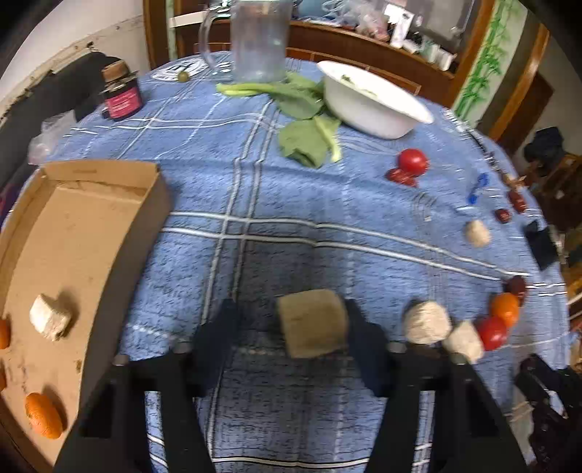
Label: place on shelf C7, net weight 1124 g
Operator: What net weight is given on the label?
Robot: The net weight on the label is 1124 g.
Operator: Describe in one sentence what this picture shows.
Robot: A dark gripper is at a small beige block above a table with a blue cloth, with a wooden tray, a white bowl, a clear pitcher and various small colourful items around it.
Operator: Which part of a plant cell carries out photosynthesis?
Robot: The chloroplast
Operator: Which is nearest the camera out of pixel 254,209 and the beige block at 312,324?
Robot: beige block at 312,324
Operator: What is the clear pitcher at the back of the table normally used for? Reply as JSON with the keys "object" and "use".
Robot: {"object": "pitcher", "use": "holding and pouring drinks"}
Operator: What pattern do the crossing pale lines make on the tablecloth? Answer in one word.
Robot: Checkered
